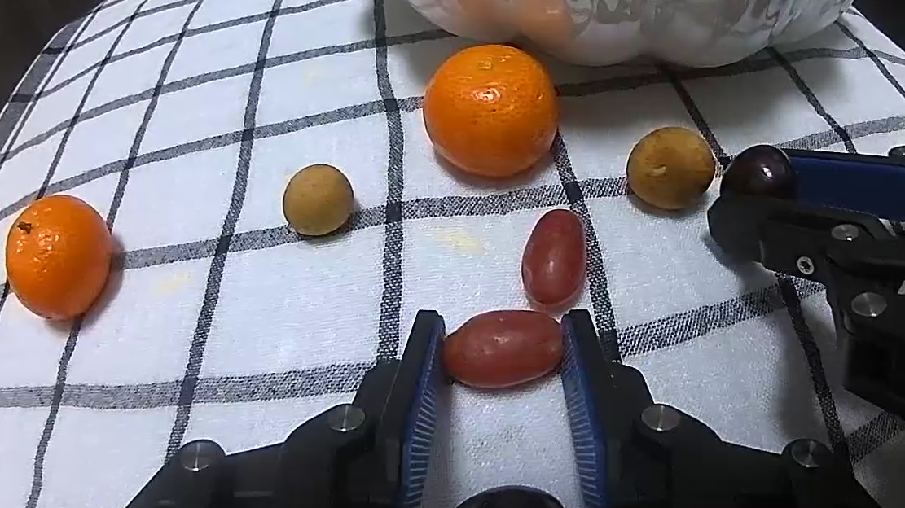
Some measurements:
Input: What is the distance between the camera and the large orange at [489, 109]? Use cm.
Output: roughly 14.8 cm
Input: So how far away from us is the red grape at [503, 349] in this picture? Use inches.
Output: roughly 4.5 in
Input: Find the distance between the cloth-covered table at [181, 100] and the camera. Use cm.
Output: roughly 20.3 cm
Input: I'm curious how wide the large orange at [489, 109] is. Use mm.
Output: roughly 43 mm
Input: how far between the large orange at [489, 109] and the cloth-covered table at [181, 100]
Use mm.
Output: roughly 162 mm
